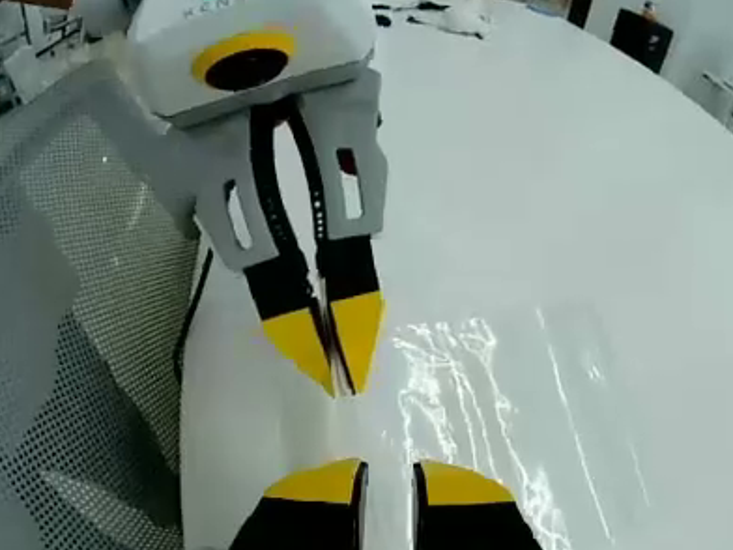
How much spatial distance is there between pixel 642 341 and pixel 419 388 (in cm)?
18.7

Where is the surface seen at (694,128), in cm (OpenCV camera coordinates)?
(74.3, -33.5, 62.1)

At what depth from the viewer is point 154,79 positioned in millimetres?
84

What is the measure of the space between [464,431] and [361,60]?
195 millimetres

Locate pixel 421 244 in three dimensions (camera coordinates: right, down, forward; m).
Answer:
(0.043, -0.024, 0.307)

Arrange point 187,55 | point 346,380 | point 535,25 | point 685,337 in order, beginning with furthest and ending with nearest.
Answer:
point 535,25 → point 685,337 → point 346,380 → point 187,55

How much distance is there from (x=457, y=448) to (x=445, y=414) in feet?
0.07

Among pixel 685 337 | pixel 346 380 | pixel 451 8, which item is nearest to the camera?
pixel 346 380

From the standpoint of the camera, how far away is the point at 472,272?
290 mm

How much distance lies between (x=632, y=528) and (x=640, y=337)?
152mm

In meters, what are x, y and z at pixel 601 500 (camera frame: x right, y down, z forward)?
(0.138, 0.136, 0.177)

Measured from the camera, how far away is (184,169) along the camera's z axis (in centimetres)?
14.2

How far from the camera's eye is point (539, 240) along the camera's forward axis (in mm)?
319

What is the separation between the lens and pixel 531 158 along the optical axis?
1.352 ft

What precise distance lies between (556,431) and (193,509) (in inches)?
8.43

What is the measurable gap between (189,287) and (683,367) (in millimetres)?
405

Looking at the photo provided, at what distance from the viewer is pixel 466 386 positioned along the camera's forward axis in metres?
0.23

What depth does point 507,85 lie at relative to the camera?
1.866 ft

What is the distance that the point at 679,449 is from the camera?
0.631 ft

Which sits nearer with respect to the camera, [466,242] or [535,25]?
[466,242]

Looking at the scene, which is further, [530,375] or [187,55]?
[530,375]

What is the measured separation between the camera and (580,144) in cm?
45.4

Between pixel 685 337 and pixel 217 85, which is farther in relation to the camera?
pixel 685 337
